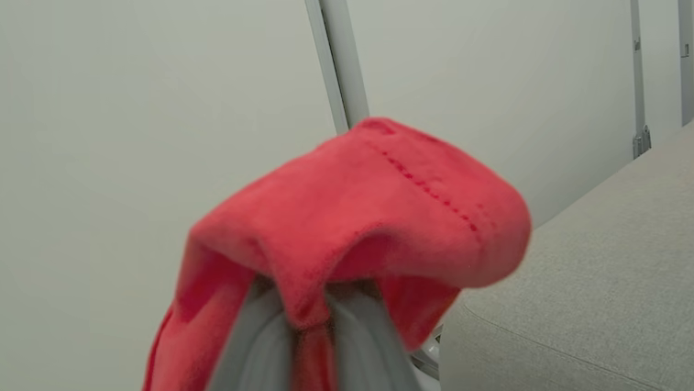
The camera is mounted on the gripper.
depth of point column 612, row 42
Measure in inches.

around 51.7 inches

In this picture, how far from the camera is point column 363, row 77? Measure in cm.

around 76.7 centimetres

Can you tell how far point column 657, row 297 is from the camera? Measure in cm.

around 46.7 centimetres

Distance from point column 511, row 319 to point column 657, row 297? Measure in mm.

around 147 millimetres

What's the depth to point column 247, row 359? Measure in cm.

around 6.6 centimetres

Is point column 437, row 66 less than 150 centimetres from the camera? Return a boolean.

true

